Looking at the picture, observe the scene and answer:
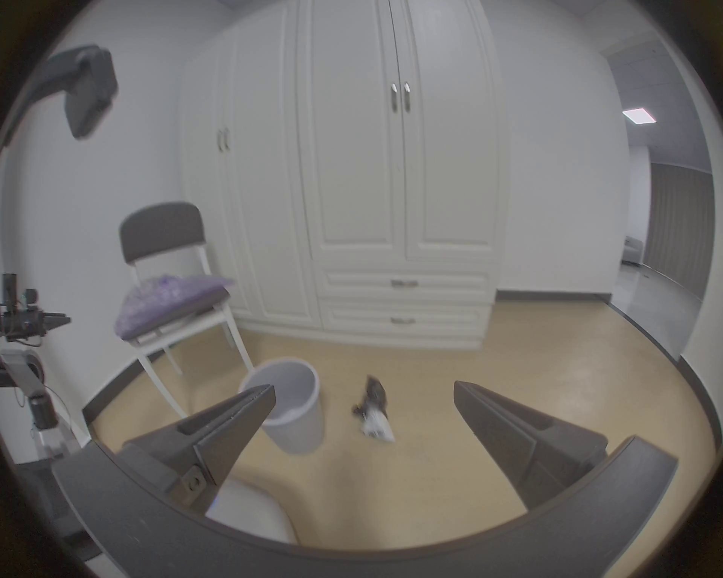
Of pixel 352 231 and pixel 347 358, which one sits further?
pixel 347 358

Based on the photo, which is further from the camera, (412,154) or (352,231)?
(352,231)

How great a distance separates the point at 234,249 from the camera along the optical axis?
887 mm

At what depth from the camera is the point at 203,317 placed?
1.720 feet

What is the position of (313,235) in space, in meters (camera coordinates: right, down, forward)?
(-0.200, -0.227, 0.783)

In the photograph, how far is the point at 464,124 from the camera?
503 millimetres

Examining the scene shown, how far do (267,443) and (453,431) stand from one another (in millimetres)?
617

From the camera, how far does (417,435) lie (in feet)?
1.73

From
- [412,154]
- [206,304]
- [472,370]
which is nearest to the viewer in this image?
[206,304]

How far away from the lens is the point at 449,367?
2.605 feet

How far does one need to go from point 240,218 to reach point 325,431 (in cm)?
96.6

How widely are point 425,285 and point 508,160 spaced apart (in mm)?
581

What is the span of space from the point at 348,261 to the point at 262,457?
779mm

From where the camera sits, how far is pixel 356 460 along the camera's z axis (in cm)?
46.6

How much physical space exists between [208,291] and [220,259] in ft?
1.63

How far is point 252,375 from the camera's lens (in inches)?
19.77

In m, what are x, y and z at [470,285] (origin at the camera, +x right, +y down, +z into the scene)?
(0.448, -0.019, 0.736)

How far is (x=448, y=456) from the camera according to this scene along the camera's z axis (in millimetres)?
446

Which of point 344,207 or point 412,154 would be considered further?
point 344,207

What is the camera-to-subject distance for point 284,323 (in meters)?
1.02

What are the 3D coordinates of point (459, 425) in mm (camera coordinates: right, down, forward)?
(331, 459, 535)

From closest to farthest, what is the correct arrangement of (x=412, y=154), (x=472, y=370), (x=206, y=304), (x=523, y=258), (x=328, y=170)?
(x=206, y=304)
(x=412, y=154)
(x=328, y=170)
(x=472, y=370)
(x=523, y=258)

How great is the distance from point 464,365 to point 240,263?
1.21 meters
